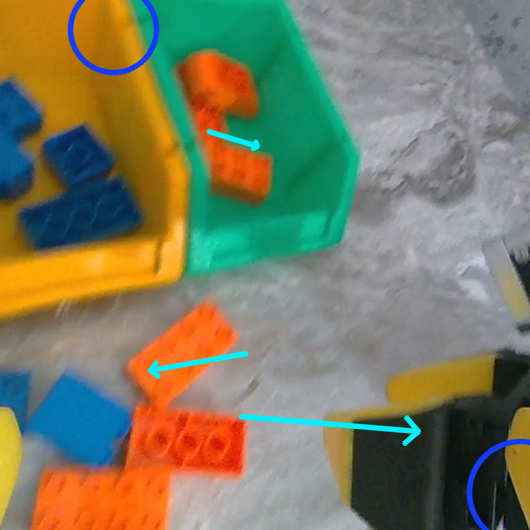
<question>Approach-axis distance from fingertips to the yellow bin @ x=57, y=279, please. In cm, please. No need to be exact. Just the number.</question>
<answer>15</answer>
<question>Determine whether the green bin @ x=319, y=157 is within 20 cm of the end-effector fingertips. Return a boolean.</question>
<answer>False</answer>
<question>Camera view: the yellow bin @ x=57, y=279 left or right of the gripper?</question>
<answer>left</answer>
